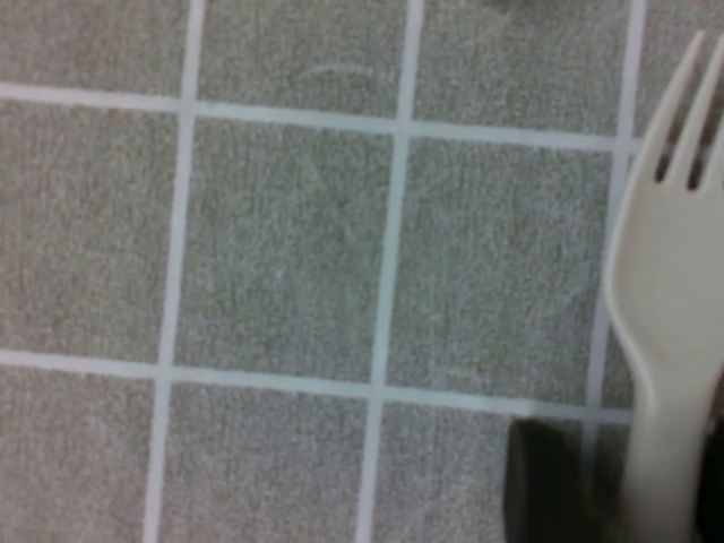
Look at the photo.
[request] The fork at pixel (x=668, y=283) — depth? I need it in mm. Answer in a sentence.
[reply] Along the camera's viewing axis, the fork at pixel (x=668, y=283) is 121 mm out.
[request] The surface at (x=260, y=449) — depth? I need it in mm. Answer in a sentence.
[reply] Along the camera's viewing axis, the surface at (x=260, y=449) is 134 mm out.
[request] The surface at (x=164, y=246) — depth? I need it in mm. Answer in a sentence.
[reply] Along the camera's viewing axis, the surface at (x=164, y=246) is 133 mm out.
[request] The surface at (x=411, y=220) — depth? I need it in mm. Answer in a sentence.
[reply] Along the camera's viewing axis, the surface at (x=411, y=220) is 130 mm out.
